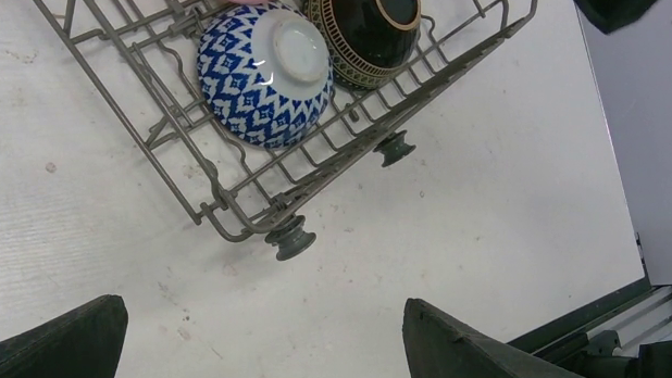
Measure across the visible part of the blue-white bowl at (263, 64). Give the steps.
Actual size ≈ 10.1 cm
Edge pixels: (201, 88), (330, 62)
Apparent size = sqrt((330 - 201)^2 + (88 - 62)^2) = 132 px
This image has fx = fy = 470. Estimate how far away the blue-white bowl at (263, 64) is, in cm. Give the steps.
Distance from the camera = focal length * actual size / apparent size = 470 * 10.1 / 132 = 36.0 cm
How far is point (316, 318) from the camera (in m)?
0.40
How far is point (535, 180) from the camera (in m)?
0.57
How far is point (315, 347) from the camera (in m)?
0.39
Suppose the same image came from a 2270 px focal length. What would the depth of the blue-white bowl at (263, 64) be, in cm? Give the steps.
Distance from the camera = focal length * actual size / apparent size = 2270 * 10.1 / 132 = 173.7 cm
